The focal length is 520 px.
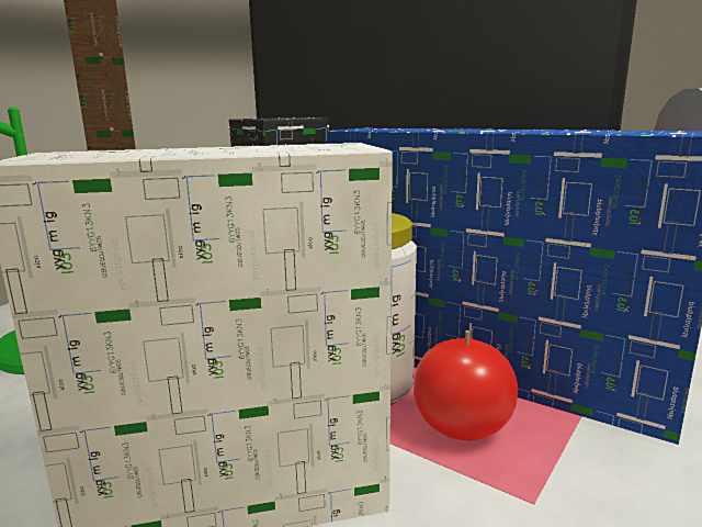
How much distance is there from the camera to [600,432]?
14.40 inches

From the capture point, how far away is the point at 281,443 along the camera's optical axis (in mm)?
268

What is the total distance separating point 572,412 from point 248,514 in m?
0.246

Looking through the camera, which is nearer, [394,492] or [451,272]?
[394,492]

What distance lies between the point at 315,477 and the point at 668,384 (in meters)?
0.241

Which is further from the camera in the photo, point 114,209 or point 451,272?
point 451,272

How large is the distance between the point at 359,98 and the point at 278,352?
0.479 meters

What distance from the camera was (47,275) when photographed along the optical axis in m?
0.221

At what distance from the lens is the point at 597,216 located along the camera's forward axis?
0.343 meters

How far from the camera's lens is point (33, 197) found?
21.1 cm

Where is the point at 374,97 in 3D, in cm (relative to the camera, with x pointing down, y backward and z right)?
(-20.6, -64.2, 2.9)

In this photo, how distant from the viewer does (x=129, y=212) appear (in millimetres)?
221

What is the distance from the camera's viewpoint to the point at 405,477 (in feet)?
1.064

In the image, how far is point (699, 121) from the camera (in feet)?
1.545

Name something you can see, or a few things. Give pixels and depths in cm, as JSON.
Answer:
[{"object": "box", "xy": [559, 259], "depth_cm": 36.3}]

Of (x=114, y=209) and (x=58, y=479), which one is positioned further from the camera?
(x=58, y=479)

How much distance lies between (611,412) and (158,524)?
0.304 meters

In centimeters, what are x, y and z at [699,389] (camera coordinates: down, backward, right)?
(10.2, -41.8, 28.2)
